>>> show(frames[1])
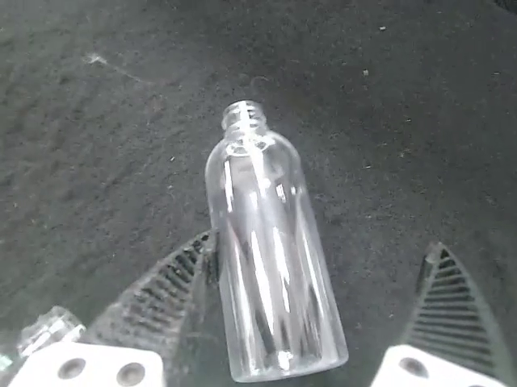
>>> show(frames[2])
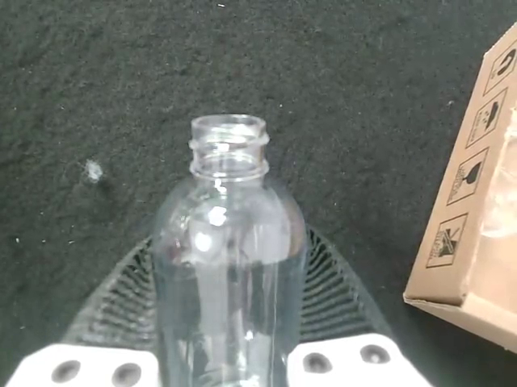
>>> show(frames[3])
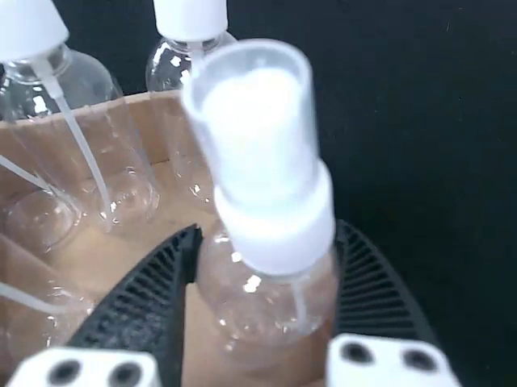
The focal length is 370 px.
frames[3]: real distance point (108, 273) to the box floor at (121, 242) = 0.017 m
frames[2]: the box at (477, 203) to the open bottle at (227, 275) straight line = 0.101 m
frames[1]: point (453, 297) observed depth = 0.094 m
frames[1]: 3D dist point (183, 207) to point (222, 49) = 0.090 m
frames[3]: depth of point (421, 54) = 0.273 m
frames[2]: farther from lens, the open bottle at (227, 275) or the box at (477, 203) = The box
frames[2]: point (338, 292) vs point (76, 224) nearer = Point (338, 292)
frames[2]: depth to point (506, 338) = 0.141 m
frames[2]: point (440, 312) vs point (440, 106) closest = Point (440, 312)
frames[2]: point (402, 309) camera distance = 0.168 m
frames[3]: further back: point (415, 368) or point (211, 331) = Point (211, 331)
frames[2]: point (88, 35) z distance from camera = 0.214 m
